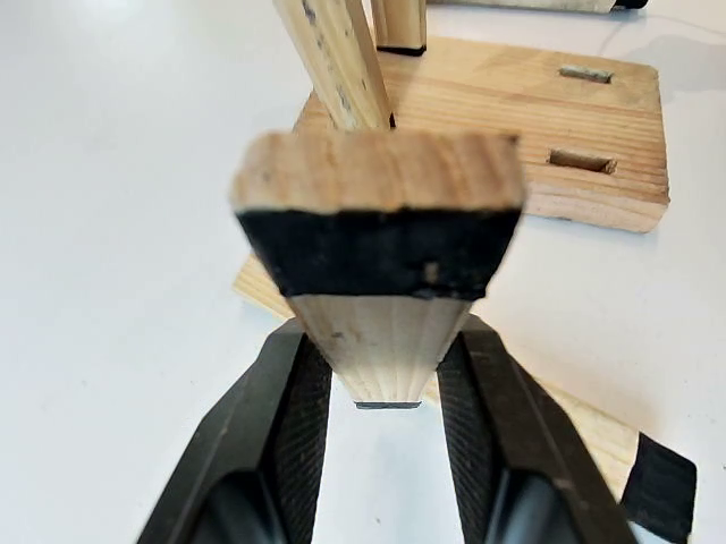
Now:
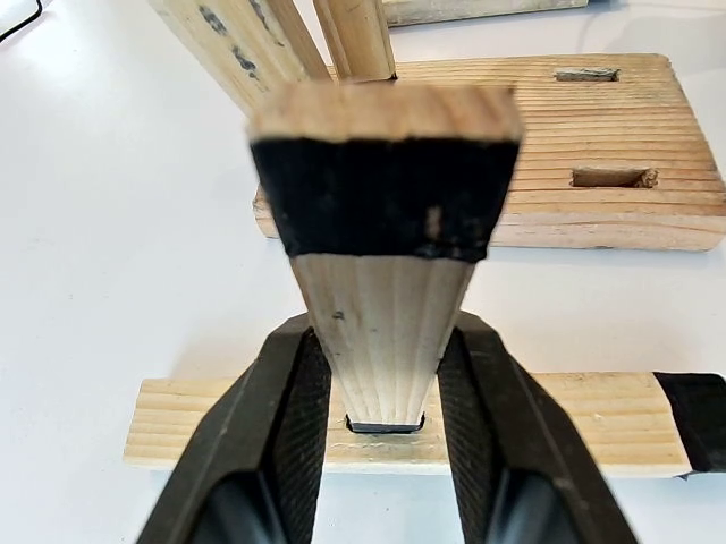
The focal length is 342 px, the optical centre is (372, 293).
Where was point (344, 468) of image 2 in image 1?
hidden
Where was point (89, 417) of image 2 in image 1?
[167, 300]
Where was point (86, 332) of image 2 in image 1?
[167, 245]
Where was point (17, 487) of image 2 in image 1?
[113, 337]
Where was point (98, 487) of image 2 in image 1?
[170, 342]
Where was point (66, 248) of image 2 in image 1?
[153, 186]
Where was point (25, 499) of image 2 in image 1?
[119, 345]
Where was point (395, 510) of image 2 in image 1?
hidden
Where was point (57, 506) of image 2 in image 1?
[141, 350]
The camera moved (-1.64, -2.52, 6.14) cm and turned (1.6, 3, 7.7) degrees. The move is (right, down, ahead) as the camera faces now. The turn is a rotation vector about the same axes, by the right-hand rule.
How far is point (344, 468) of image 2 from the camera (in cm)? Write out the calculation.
In image 1: hidden, so can't triangulate
Estimated depth ≈ 11.9 cm
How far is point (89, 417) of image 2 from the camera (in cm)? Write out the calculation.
In image 1: (167, 300)
Lens distortion: small
Without the rotation = (167, 300) rotated by (-1.6, -3, -7.7) degrees = (145, 340)
Parallax in y = 340 − 417 = -77 px
Pixels from centre = 340 − 293 = 47 px
Depth = (focal length × move down − pixels from centre × move ahead) / parallax = (342 × (-2.52) − 47 × 6.14) / (-77) = (-861.84 − 288.58) / (-77) = -1150.42 / (-77) = 14.9 cm
